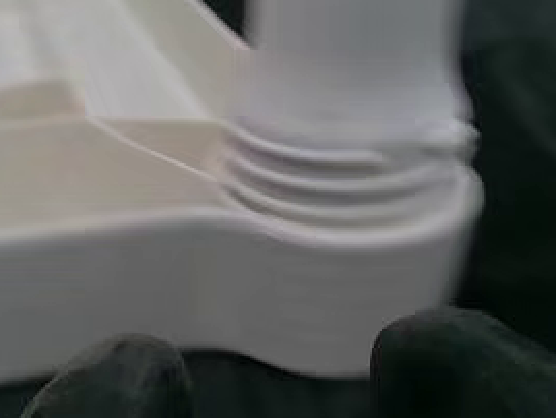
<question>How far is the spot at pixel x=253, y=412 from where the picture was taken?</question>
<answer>Its depth is about 15.9 centimetres.</answer>
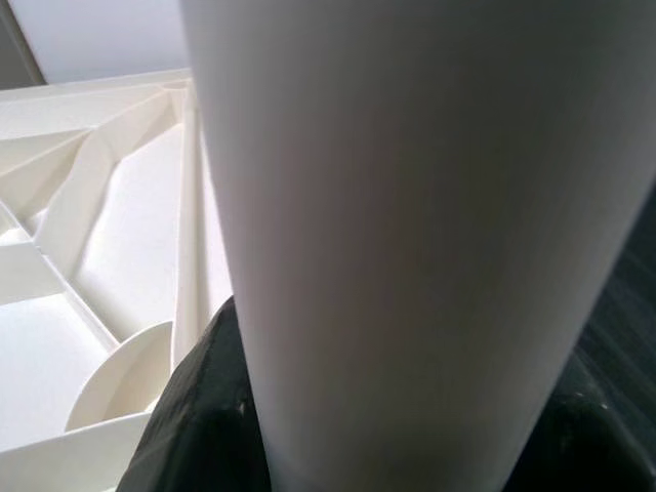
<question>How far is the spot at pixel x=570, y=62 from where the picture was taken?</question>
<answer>Its depth is about 4.4 centimetres.</answer>
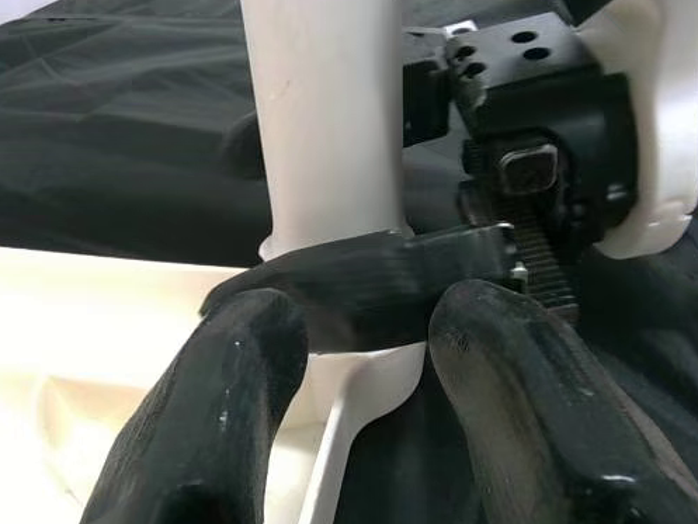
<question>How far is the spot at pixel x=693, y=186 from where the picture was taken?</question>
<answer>Its depth is about 12.5 centimetres.</answer>
